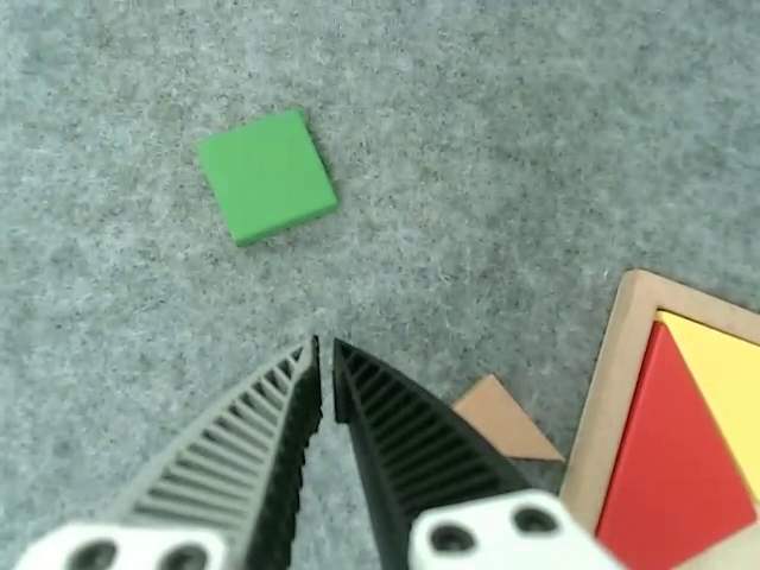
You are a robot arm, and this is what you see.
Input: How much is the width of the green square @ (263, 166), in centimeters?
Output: 3.5 cm
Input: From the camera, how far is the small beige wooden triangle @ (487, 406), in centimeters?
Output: 16.6 cm
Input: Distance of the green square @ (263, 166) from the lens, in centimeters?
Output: 17.3 cm
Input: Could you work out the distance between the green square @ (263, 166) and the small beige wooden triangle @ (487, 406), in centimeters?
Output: 10.3 cm
